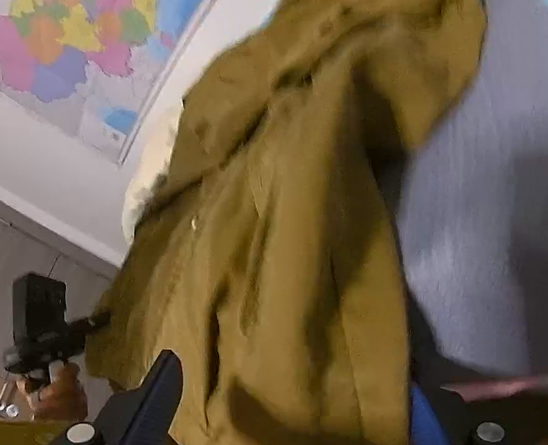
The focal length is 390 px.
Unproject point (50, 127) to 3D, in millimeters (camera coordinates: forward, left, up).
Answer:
(1013, 677, 304)

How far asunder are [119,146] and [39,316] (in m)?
0.704

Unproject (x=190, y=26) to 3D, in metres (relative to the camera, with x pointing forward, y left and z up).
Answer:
(0.638, 0.153, 0.366)

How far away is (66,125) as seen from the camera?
99.2 centimetres

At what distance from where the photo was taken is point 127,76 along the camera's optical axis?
30.76 inches

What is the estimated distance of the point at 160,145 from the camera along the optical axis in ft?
1.971

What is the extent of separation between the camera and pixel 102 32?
67.9cm

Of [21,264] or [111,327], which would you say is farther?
[21,264]

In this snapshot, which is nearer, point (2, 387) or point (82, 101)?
point (82, 101)

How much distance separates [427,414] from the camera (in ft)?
0.271

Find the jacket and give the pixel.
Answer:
(280, 262)

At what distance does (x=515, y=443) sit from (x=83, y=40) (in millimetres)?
917

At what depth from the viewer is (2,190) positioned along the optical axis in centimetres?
151.5

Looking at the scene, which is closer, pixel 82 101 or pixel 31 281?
pixel 31 281

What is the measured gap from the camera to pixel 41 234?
5.247 ft

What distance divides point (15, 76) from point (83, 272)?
41.48 inches

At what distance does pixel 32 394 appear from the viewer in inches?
14.30

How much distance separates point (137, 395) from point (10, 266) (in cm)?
182.9
